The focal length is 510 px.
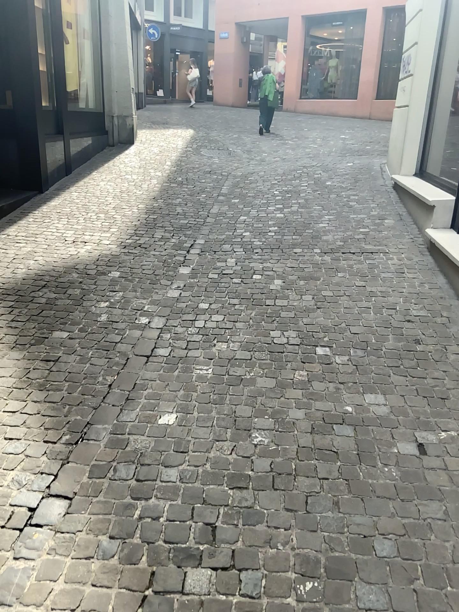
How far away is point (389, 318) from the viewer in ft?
11.9

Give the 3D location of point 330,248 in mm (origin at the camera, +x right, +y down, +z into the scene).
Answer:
(987, -493, 4957)

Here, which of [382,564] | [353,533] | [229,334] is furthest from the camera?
[229,334]

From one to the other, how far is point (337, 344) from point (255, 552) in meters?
1.74

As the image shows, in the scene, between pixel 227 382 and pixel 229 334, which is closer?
pixel 227 382

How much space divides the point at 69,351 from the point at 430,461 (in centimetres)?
214

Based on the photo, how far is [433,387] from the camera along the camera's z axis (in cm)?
287

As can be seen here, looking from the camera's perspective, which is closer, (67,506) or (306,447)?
(67,506)

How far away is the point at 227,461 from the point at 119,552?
24.7 inches

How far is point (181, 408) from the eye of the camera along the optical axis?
2674mm

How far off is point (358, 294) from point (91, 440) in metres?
2.42

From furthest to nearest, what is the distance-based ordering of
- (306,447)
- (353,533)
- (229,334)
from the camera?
(229,334)
(306,447)
(353,533)

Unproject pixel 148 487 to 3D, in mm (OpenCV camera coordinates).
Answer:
(-335, 786, 2123)

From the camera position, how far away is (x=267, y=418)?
2596 millimetres

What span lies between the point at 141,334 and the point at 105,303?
565 mm

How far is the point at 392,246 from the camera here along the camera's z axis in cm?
495

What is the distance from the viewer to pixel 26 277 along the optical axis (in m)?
4.24

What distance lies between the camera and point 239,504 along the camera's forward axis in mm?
2035

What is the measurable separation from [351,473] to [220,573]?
761mm

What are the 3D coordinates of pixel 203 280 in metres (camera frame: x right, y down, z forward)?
(-0.22, -0.17, 4.32)

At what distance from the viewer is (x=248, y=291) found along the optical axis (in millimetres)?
4098

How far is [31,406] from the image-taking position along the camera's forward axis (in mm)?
2635

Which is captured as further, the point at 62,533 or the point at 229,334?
the point at 229,334
